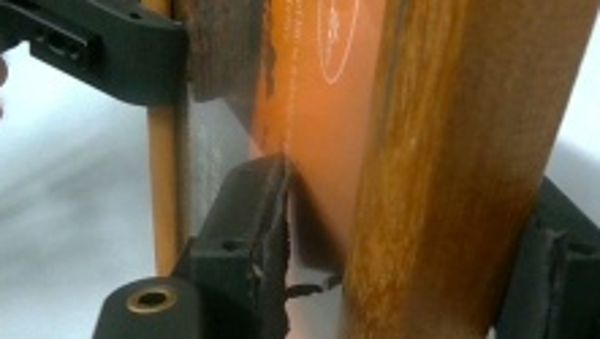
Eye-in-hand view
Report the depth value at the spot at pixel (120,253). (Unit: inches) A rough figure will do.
10 in
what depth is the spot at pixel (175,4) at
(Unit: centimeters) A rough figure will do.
15 cm
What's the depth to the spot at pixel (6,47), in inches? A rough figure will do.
6 in
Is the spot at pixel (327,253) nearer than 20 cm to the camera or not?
Yes
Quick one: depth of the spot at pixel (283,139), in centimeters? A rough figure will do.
10 cm
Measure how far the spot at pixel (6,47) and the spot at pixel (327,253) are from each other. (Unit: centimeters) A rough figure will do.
12 cm
